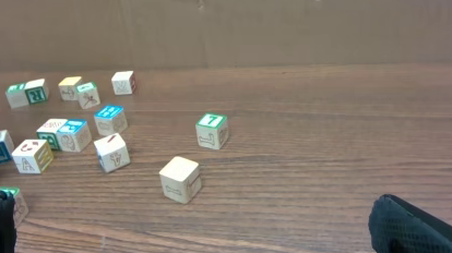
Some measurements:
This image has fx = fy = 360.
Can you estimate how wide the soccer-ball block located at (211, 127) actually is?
3.8 cm.
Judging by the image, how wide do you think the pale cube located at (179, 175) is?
4.6 cm.
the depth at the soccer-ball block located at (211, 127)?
41.4 cm.
